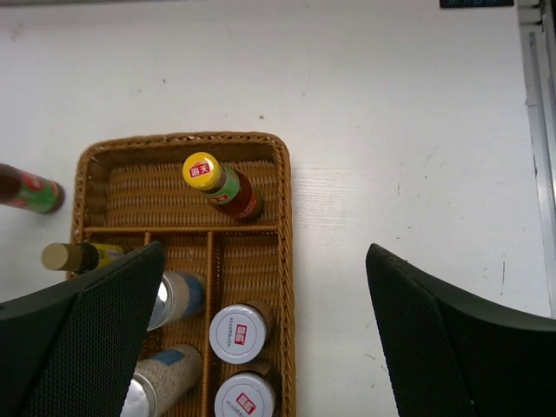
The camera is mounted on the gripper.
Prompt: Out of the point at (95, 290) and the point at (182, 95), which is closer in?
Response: the point at (95, 290)

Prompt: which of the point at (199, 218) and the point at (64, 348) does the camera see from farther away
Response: the point at (199, 218)

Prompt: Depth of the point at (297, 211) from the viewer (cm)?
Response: 48.9 centimetres

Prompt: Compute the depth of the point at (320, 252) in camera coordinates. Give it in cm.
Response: 47.5 centimetres

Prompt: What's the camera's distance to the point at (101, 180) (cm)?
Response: 49.6 centimetres

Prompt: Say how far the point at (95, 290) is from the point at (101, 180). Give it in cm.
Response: 45.7 centimetres

